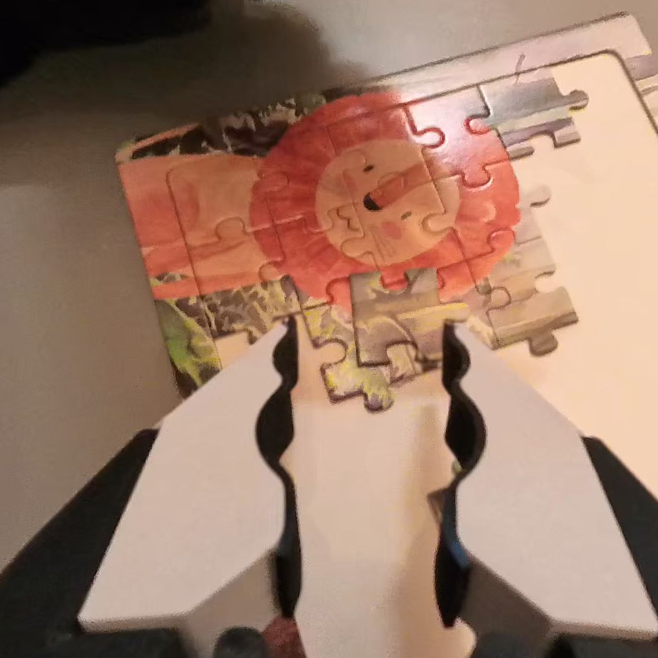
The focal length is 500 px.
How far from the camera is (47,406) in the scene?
176 mm

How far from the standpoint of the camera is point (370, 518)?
0.520ft

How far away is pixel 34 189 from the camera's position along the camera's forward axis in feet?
0.656

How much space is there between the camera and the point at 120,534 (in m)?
0.073

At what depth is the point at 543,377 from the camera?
0.169m

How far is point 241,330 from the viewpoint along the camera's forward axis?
0.180 m

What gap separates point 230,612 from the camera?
64 mm

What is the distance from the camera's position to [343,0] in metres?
0.221
